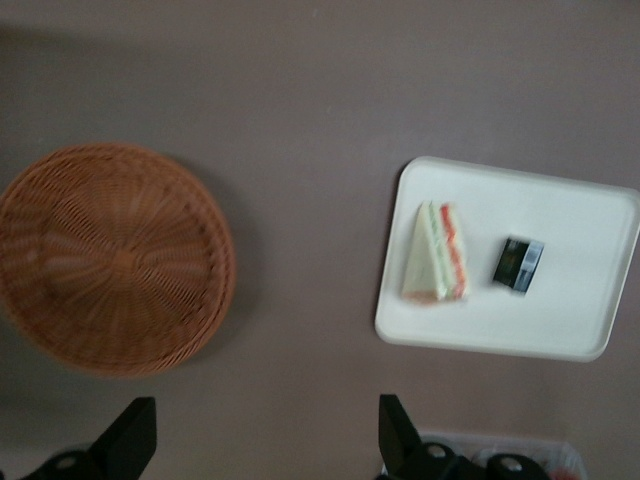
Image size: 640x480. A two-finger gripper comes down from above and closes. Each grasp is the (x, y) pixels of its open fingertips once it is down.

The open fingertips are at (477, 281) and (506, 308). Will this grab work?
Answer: No

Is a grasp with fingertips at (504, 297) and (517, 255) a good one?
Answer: No

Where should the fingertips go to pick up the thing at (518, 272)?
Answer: [[505, 291], [524, 234]]

